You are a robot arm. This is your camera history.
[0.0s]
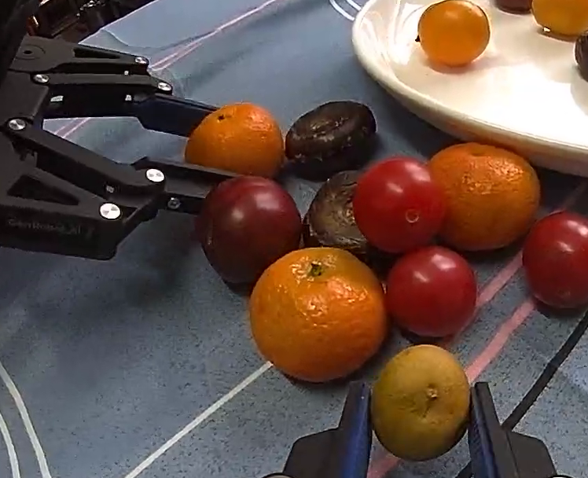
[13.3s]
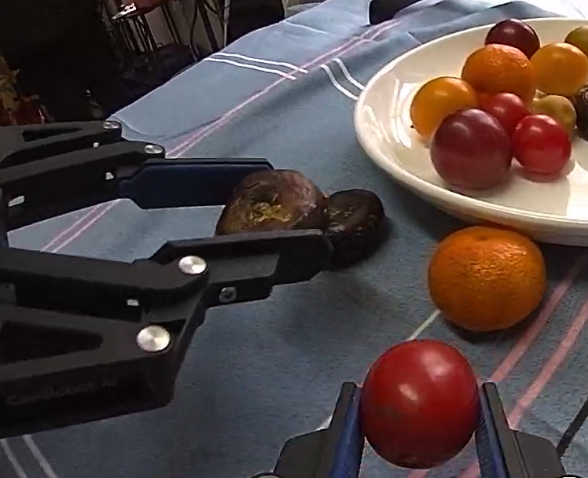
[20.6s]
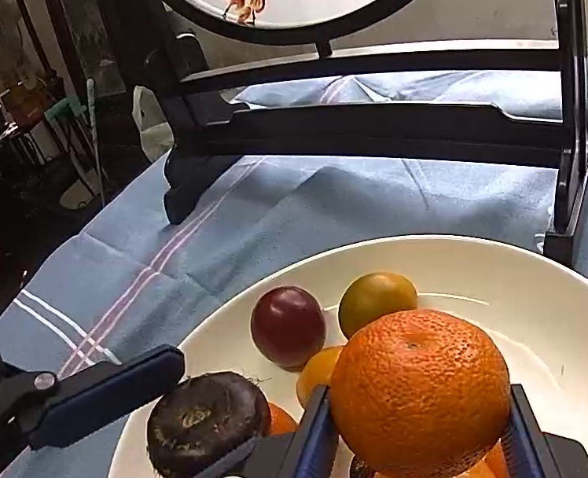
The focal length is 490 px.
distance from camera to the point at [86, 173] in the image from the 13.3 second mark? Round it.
Around 16 cm
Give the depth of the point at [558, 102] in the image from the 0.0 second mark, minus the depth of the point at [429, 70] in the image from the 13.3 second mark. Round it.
-11 cm
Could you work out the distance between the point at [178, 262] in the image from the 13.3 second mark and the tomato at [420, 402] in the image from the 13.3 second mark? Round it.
Around 7 cm
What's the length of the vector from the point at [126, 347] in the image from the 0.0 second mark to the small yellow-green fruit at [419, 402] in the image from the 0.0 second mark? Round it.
Around 12 cm
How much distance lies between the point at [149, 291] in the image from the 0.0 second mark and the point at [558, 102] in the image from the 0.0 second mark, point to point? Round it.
Around 21 cm
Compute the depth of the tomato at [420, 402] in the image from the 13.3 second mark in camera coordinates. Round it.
Around 10 cm
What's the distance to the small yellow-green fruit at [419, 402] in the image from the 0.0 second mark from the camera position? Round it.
Around 11 cm
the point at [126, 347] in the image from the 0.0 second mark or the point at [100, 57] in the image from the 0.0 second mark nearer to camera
The point at [126, 347] in the image from the 0.0 second mark
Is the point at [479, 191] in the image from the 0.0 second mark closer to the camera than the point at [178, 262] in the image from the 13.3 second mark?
Nope
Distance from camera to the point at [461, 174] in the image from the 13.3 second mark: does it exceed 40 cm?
Nope
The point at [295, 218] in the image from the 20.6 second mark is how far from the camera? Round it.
Around 36 cm
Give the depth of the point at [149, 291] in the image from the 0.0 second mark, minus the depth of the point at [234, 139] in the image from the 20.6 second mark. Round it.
-25 cm
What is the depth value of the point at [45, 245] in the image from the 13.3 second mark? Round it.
Around 34 cm
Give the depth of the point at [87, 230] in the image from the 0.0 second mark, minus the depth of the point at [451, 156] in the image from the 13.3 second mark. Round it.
-6 cm
